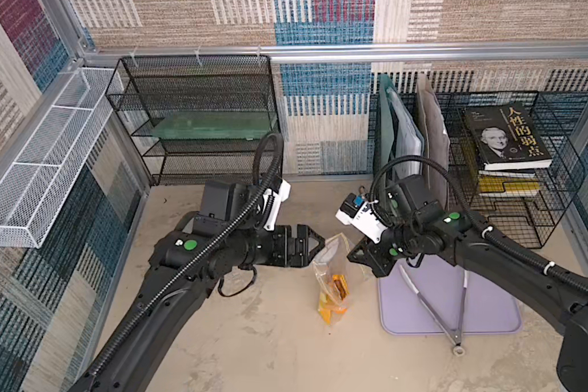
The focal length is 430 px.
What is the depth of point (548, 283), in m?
0.521
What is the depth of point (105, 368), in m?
0.429
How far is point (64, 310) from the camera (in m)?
0.893
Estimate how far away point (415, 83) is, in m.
1.034
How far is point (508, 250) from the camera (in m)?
0.563
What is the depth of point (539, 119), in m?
1.072
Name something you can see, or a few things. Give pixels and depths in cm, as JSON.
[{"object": "metal tongs", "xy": [458, 351], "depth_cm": 89.1}, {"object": "black wire shelf rack", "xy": [189, 115], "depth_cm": 108.4}, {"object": "green folder", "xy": [386, 99], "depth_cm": 98.9}, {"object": "black portrait book", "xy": [506, 138], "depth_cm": 99.7}, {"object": "black wire file organizer", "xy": [525, 155], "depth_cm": 95.4}, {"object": "yellow book", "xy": [502, 183], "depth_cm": 92.3}]
